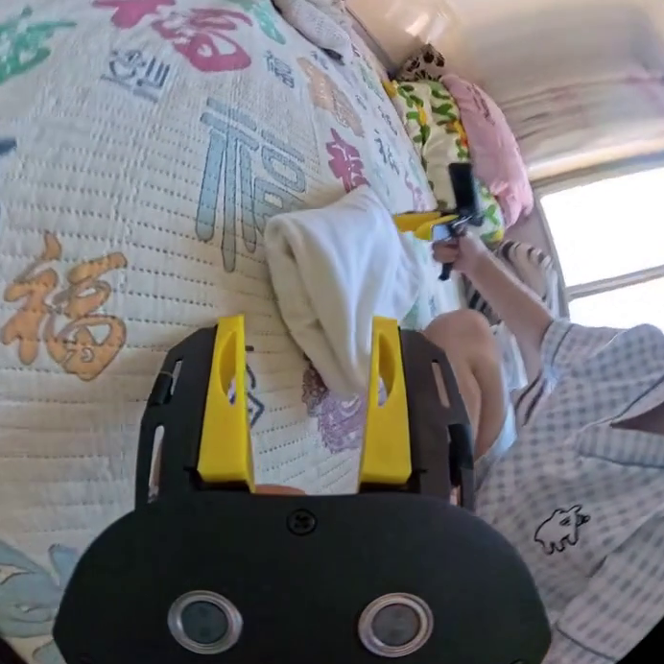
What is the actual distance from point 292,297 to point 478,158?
4.829 feet

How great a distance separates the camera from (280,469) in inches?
7.82

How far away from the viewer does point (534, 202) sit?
4.632ft

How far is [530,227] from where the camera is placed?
4.587 feet

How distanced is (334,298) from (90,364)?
166 millimetres

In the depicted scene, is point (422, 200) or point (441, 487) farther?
point (422, 200)

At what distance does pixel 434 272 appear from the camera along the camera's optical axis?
2.254 feet

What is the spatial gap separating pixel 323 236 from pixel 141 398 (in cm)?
16.5

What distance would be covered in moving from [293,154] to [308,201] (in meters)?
0.07

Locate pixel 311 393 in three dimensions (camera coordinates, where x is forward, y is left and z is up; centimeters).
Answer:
(24.1, 1.8, -5.6)

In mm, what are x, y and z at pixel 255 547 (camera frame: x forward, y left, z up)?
(43, 14, -44)

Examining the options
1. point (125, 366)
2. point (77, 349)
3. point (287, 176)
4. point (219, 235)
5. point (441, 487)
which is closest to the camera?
point (441, 487)

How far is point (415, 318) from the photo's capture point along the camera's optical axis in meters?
0.48

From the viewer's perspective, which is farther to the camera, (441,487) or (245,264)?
(245,264)

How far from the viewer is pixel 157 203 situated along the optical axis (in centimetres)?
14.0

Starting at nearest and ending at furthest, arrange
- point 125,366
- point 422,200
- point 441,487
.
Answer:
point 441,487 < point 125,366 < point 422,200

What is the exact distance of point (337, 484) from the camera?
252 millimetres

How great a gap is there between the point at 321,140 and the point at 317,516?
42.7 cm

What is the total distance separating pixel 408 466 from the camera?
0.216 feet

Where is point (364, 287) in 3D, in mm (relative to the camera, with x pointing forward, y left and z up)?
(233, -29, 39)

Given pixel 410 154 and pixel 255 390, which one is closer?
pixel 255 390

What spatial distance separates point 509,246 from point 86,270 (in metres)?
1.52

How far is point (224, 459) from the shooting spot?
64 mm
